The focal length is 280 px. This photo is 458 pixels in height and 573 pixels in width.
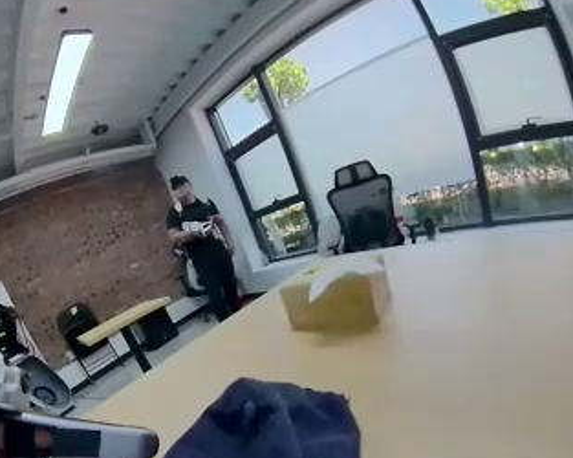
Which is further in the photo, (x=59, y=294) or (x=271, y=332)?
(x=59, y=294)

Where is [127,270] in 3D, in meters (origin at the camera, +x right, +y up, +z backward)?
(-2.109, -0.438, -3.344)

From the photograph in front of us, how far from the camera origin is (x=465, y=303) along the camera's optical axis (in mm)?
371

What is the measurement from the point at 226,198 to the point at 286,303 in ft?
10.50

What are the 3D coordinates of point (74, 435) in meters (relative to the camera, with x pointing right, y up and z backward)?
(-0.140, -0.122, -0.113)

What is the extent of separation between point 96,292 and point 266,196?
96.45 inches

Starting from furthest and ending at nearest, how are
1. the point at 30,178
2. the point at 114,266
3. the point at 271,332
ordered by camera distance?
1. the point at 114,266
2. the point at 30,178
3. the point at 271,332

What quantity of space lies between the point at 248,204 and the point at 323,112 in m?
1.45

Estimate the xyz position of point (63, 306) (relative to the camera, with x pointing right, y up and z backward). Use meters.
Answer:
(-2.664, -0.736, -2.623)

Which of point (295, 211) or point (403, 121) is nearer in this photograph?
point (403, 121)

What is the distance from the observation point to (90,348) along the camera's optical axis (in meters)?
2.60

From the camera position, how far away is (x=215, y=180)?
3.56 m

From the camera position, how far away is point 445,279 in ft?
1.58

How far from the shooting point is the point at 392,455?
0.520ft

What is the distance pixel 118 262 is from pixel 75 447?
3.79m

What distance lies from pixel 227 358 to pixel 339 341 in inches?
7.76

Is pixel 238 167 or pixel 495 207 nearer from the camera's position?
pixel 495 207

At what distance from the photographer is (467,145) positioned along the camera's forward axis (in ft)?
7.14

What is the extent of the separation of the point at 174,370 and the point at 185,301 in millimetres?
3573

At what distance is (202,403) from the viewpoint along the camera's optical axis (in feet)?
1.00

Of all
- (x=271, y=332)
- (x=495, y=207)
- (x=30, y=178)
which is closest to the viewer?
(x=271, y=332)

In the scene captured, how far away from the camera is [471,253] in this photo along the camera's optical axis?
578mm

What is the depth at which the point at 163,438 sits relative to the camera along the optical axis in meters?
0.24
